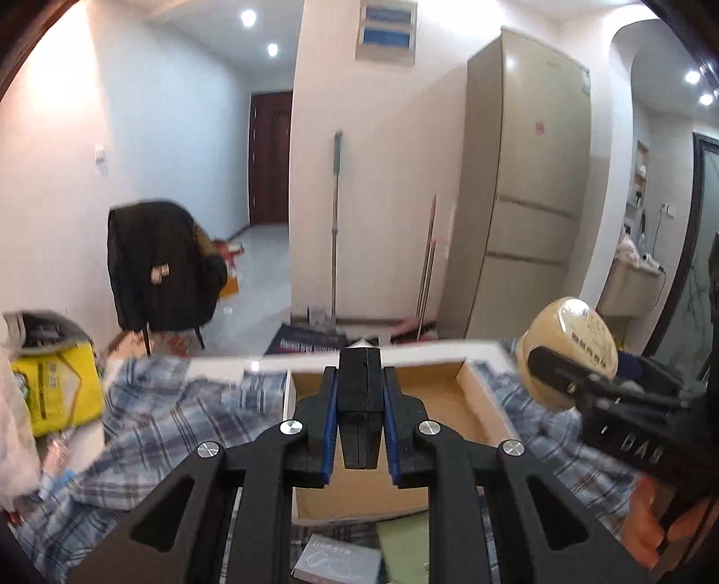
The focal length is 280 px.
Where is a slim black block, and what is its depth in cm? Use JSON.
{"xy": [359, 404], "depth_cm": 9.2}
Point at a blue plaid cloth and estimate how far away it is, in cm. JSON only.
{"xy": [179, 413], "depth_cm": 27.1}
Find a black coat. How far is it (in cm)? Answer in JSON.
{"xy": [157, 265], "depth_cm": 103.4}
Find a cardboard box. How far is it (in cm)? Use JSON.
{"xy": [449, 404], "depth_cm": 33.8}
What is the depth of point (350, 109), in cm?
119.9
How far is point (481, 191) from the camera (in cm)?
111.0
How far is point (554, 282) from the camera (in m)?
1.133
